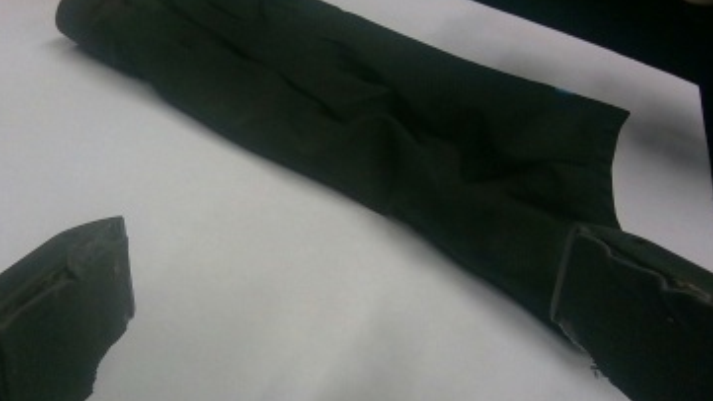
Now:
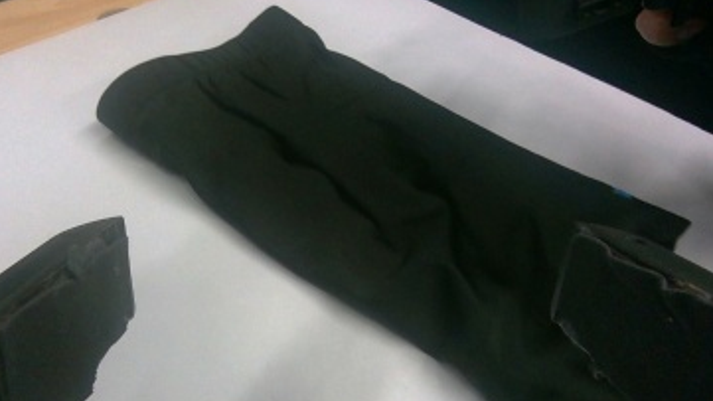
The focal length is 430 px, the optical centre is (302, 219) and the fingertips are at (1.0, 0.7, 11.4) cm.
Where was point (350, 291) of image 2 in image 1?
[294, 149]
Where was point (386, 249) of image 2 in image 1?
[332, 120]
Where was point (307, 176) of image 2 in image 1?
[263, 78]
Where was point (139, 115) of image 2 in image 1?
[95, 15]
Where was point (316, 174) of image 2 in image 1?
[272, 76]
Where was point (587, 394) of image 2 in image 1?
[525, 211]
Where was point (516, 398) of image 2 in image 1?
[455, 228]
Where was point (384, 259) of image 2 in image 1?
[329, 125]
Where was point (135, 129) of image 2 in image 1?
[93, 31]
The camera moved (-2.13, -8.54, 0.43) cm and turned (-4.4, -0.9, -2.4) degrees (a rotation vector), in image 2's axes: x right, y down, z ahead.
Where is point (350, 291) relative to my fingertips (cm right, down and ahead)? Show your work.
Same point in image 1: (294, 149)
Lens distortion: small
Without the rotation = (294, 149) rotated by (4.4, 0.9, 2.4) degrees = (304, 114)
Shift in y = 114 - 291 = -177 px
Pixels from centre = 114 - 219 = -105 px
Depth = (focal length * move down - pixels from centre * move ahead) / shift = (430 * (-8.54) - (-105) * 0.43) / (-177) = (-3672.2 - (-45.15)) / (-177) = -3627.05 / (-177) = 20.5 cm
Right of the camera = (x - centre x) * depth / focal length = (350 - 302) * 20.5 / 430 = 2.3 cm
Down from the camera = (y - centre y) * depth / focal length = (291 - 219) * 20.5 / 430 = 3.4 cm
From the fingertips = (right, down, depth) - fingertips = (2.3, 3.4, 20.5) - (1.0, 0.7, 11.4) = (1.3, 2.7, 9.1) cm
Would closing now pinch that exact spot? no
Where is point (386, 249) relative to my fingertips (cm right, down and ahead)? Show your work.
Same point in image 1: (332, 120)
Lens distortion: small
Without the rotation = (332, 120) rotated by (4.4, 0.9, 2.4) degrees = (344, 86)
Shift in y = 86 - 249 = -163 px
Pixels from centre = 86 - 219 = -133 px
Depth = (focal length * move down - pixels from centre * move ahead) / shift = (430 * (-8.54) - (-133) * 0.43) / (-163) = (-3672.2 - (-57.19)) / (-163) = -3615.01 / (-163) = 22.2 cm
Right of the camera = (x - centre x) * depth / focal length = (386 - 302) * 22.2 / 430 = 4.3 cm
Down from the camera = (y - centre y) * depth / focal length = (249 - 219) * 22.2 / 430 = 1.5 cm
From the fingertips = (right, down, depth) - fingertips = (4.3, 1.5, 22.2) - (1.0, 0.7, 11.4) = (3.3, 0.8, 10.8) cm
Would closing now pinch that exact spot? no
